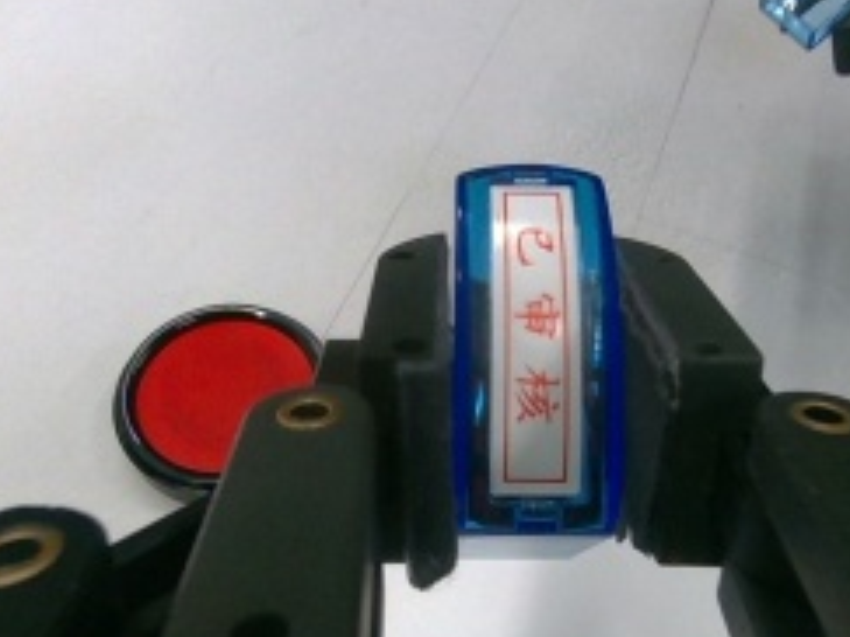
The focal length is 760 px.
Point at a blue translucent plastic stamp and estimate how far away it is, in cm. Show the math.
Position in the image: (536, 383)
Edge pixels: (538, 166), (538, 530)
Apparent size = 530 − 166 = 364 px
Physical size ≈ 5.1 cm
Depth = focal length × physical size / apparent size = 760 × 5.1 / 364 = 10.6 cm
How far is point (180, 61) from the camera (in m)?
0.339
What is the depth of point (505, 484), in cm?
10.1
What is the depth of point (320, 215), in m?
0.299
